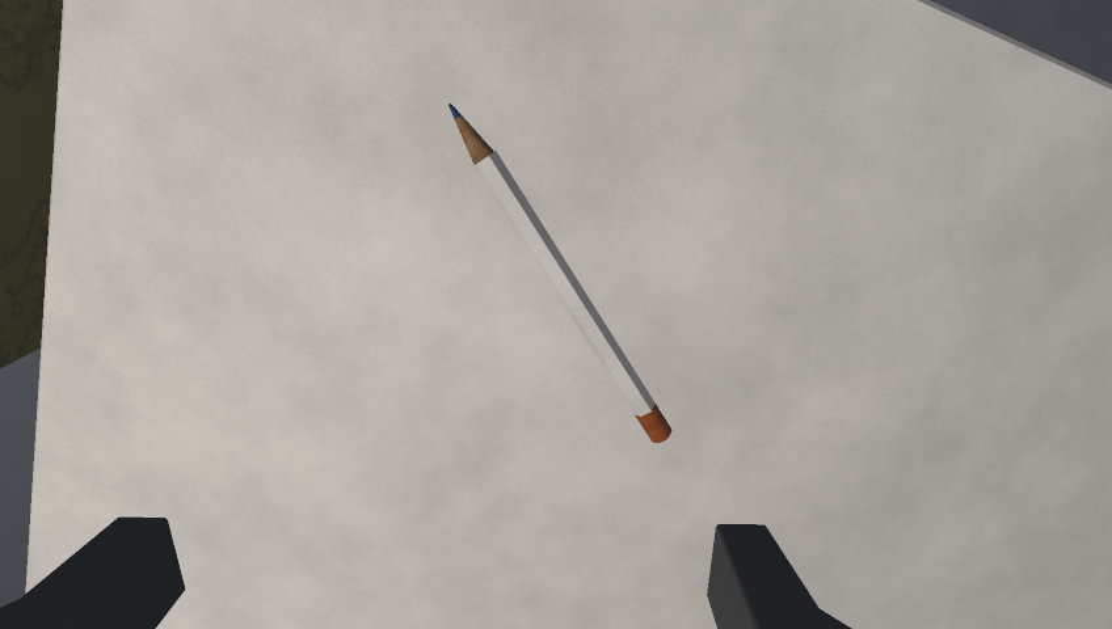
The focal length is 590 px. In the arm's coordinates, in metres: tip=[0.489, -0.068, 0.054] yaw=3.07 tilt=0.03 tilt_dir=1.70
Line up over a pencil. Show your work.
Pencil: pixel (561, 279)
Spot straight below the gripper: (500, 311)
Offset right in the image ≈ 0.023 m
Offset up in the image ≈ 0.016 m
Image right, in the arm's axes = (cos(yaw), sin(yaw)) = (cos(3.07), sin(3.07)) = (-0.997, 0.072)
Image up, in the arm's axes = (-sin(yaw), cos(yaw)) = (-0.072, -0.997)
Move = offset right × image right + offset up × image up = 0.023 × (-0.997, 0.072) + 0.016 × (-0.072, -0.997) = (-0.024, -0.014) m
Target = tip + move = (0.489, -0.068) + (-0.024, -0.014) = (0.465, -0.082) m
Distance to move = √((-0.024)² + (-0.014)²) = 0.028 m
Lined up already (within 0.02 m)? 0.028 ≥ 0.02, so no
